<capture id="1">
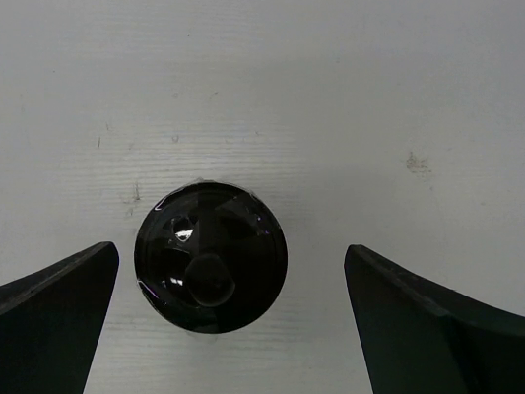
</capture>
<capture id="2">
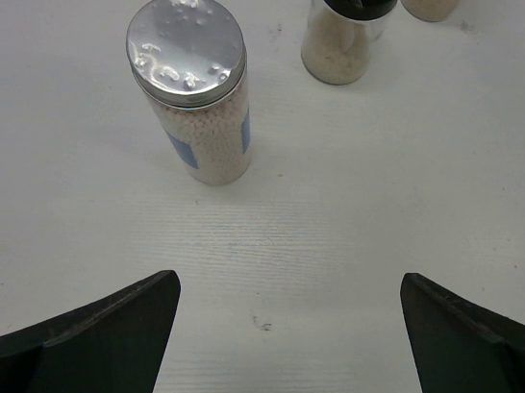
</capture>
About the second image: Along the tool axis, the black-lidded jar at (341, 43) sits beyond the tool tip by 22 cm.
